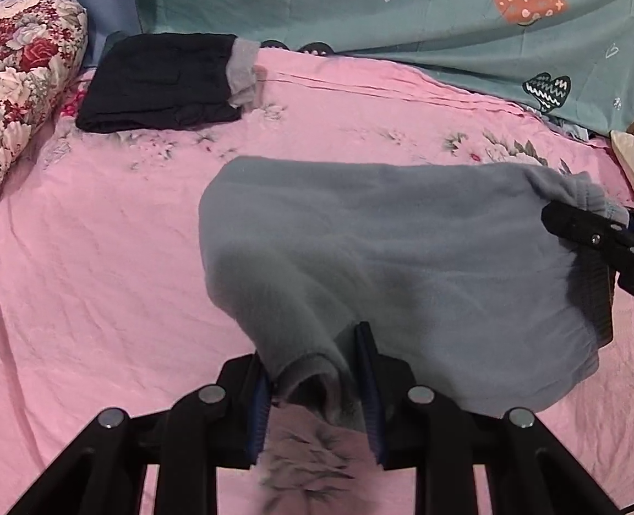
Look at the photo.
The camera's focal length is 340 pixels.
[request] Tell me the distance between the camera and the grey fleece pants at (396, 258). Report lengths in mm.
[reply] 157
[request] What's the depth of the spot at (509, 346) in this frame (mm)?
[reply] 157
[request] Please report the distance between the lens and the pink flowered bedsheet at (94, 281). Report lengths in mm.
[reply] 276
[request] What is the depth value of the grey waistband at (242, 71) (mm)?
[reply] 373
[request] In this picture, how far from the camera is the spot at (71, 438) (mm)?
[reply] 192
[request] Would the spot at (567, 425) be farther from the viewpoint than the spot at (163, 87)?
[reply] No
[request] Next: depth of the spot at (50, 310) minus depth of the spot at (431, 323). Report lengths in mm.
[reply] 96
